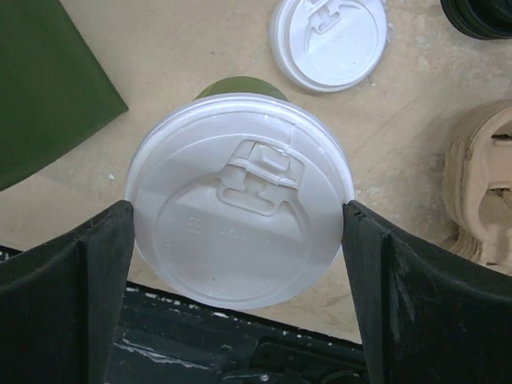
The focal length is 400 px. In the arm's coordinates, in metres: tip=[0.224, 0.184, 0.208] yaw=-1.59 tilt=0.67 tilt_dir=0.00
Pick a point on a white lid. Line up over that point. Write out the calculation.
White lid: pixel (328, 22)
Going straight down, the gripper lands at: (237, 208)
Gap right in the image ~ 0.063 m
Gap up in the image ~ 0.086 m
Image right, in the arm's axes = (cos(yaw), sin(yaw)) = (cos(-1.59), sin(-1.59)) = (-0.019, -1.000)
Image up, in the arm's axes = (-sin(yaw), cos(yaw)) = (1.000, -0.019)
Move = gap right * image right + gap up * image up = 0.063 * (-0.019, -1.000) + 0.086 * (1.000, -0.019) = (0.085, -0.065) m
Goal = tip + move = (0.224, 0.184) + (0.085, -0.065) = (0.309, 0.119) m
Distance to move = sqrt(0.085**2 + (-0.065)**2) = 0.107 m
Lined up to begin with (within 0.02 m)? 0.107 >= 0.02, so no
